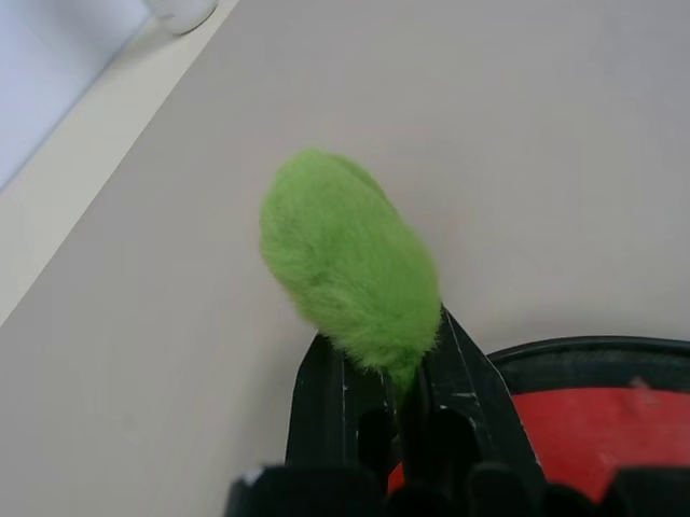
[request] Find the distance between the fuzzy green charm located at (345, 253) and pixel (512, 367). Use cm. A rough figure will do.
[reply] 10
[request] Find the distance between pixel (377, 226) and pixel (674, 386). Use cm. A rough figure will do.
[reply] 11
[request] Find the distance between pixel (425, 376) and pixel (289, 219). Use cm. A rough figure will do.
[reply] 3
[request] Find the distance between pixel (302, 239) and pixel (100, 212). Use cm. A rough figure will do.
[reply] 37
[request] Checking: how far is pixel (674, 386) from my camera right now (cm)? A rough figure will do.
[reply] 12
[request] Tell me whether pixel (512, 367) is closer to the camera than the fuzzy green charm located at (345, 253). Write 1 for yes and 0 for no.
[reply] 0
